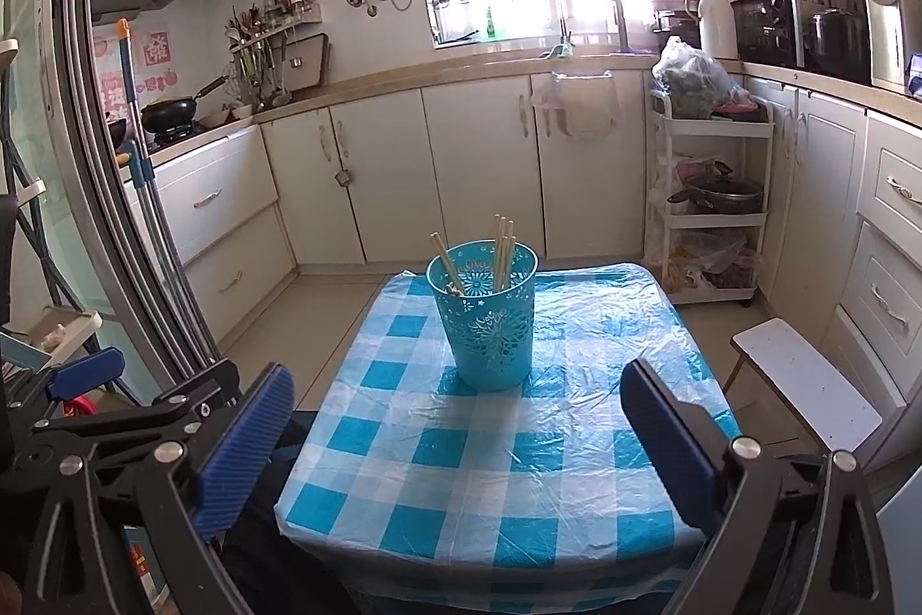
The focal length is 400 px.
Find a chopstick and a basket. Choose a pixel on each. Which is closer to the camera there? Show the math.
Chopstick: pixel (444, 254), depth ≈ 50.3 cm
Basket: pixel (488, 328), depth ≈ 43.5 cm
Compare the depths: 43.5 < 50.3
Answer: basket
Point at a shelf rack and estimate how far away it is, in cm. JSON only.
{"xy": [666, 127], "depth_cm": 93.8}
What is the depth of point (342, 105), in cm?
135.8
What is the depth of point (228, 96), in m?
1.807
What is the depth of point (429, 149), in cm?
137.6
